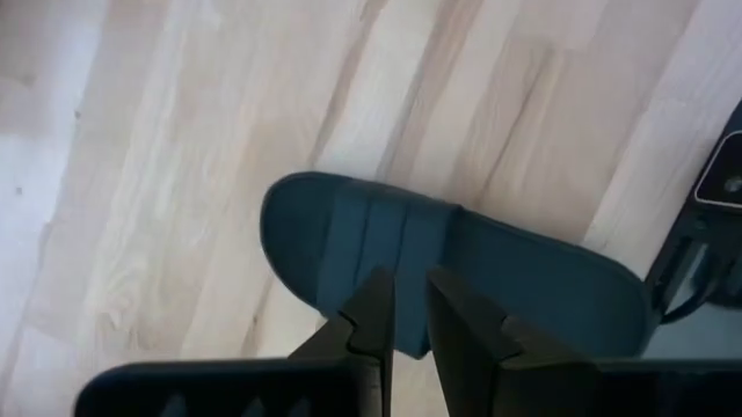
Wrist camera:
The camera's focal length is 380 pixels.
my fingertips and the matte black slide sandal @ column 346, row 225, less than 200 mm apart? True or false?
Answer: True.
